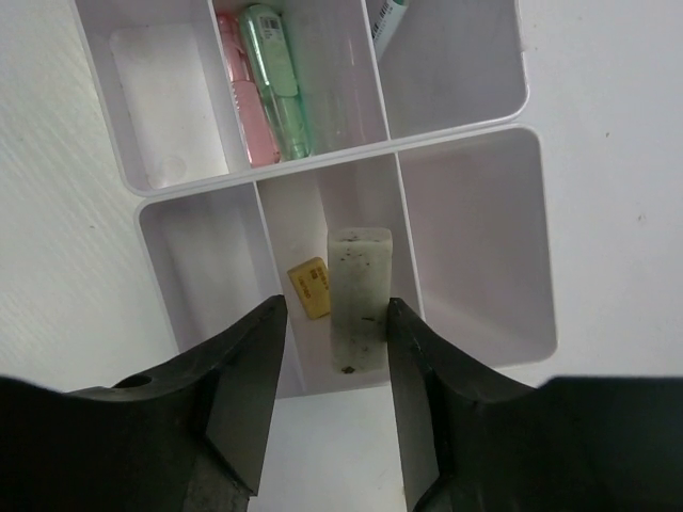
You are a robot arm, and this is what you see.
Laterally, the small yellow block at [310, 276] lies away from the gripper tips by 1.9 centimeters to the left.
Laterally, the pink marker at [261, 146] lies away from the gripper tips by 4.5 centimeters to the left.
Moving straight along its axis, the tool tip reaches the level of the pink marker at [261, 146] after 11.5 centimeters.
